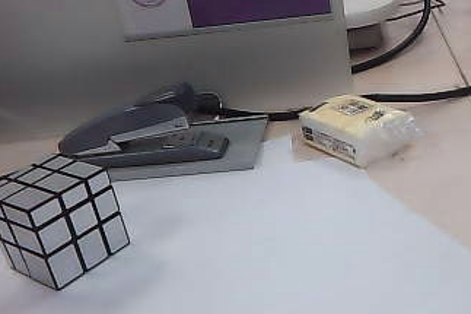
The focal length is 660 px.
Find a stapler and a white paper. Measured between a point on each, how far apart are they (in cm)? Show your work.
Stapler: at (148, 132), depth ≈ 53.4 cm
White paper: at (280, 300), depth ≈ 36.9 cm
Offset across the image ≈ 15.6 cm
Depth offset = 53.4 - 36.9 = 16.5 cm
Straight-line distance = √(offset across the image² + depth offset²) = √(15.6² + 16.5²) = 22.7 cm
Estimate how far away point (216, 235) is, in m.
0.438
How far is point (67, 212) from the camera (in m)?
0.402
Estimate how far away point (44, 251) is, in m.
0.395
